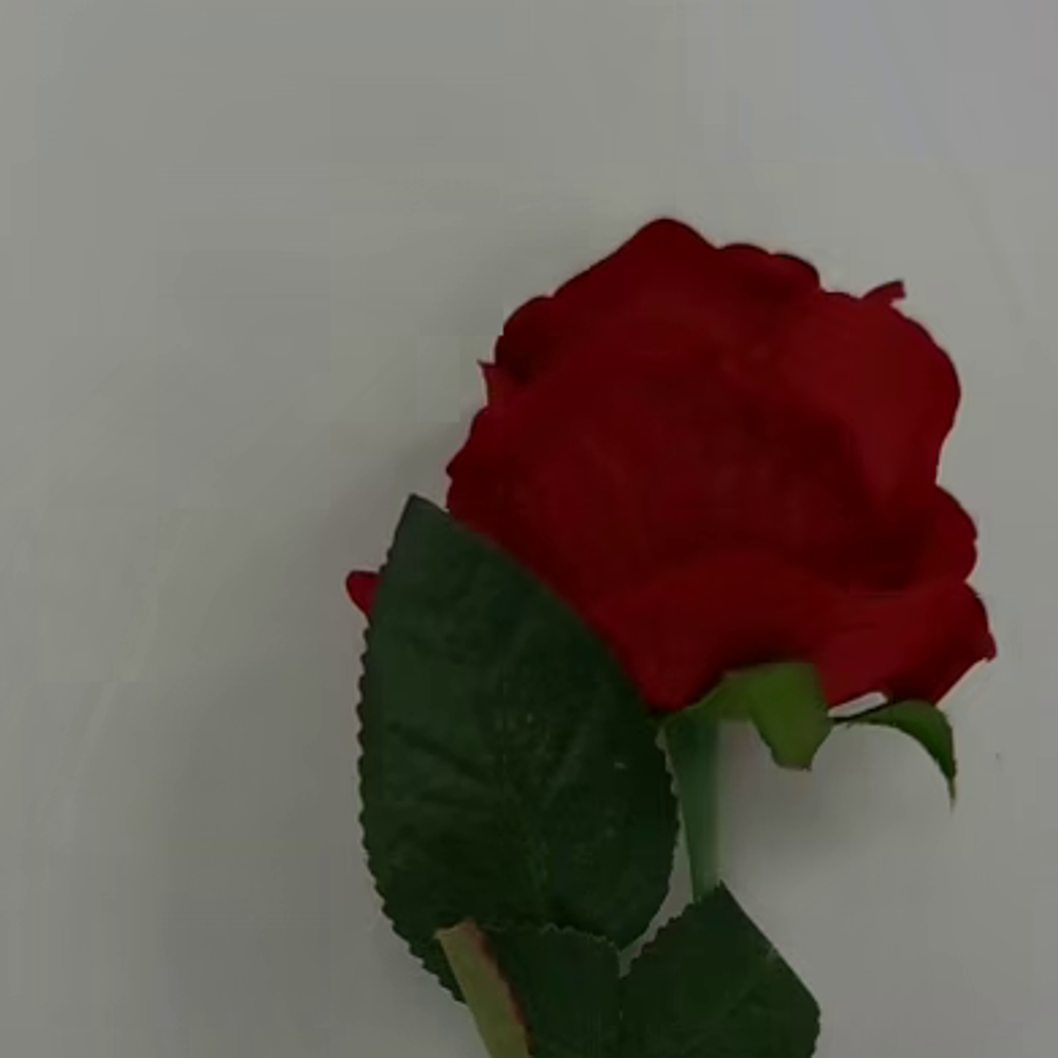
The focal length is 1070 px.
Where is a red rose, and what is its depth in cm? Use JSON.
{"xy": [702, 461], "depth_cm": 13.5}
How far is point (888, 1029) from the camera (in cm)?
18.7
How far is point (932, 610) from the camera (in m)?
0.14
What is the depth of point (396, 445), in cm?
18.7
